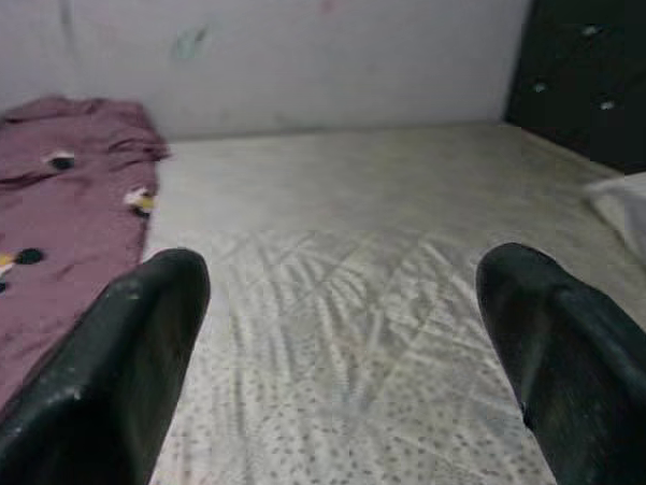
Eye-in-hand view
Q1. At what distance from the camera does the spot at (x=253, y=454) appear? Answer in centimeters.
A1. The camera is 47.1 cm from the spot at (x=253, y=454).

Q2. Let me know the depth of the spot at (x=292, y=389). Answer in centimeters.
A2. Around 54.7 cm.

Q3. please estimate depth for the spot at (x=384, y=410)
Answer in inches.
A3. Around 20.6 in.

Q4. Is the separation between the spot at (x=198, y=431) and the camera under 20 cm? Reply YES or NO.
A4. NO.

